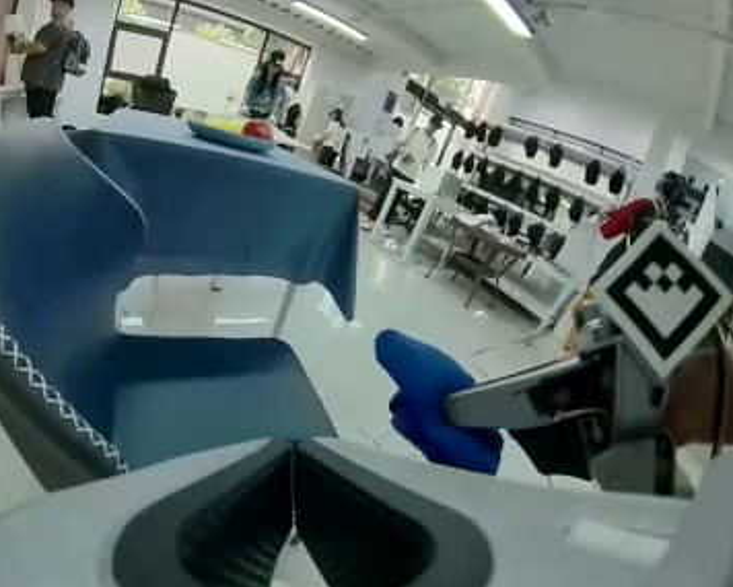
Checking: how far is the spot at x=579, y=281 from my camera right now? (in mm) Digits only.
3052
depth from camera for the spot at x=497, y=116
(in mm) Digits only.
4376
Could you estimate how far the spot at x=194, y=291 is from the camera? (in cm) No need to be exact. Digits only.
137
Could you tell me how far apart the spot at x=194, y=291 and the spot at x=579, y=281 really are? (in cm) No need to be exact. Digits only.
348
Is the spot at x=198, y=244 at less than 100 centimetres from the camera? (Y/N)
Y
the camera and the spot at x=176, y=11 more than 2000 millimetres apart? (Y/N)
Y
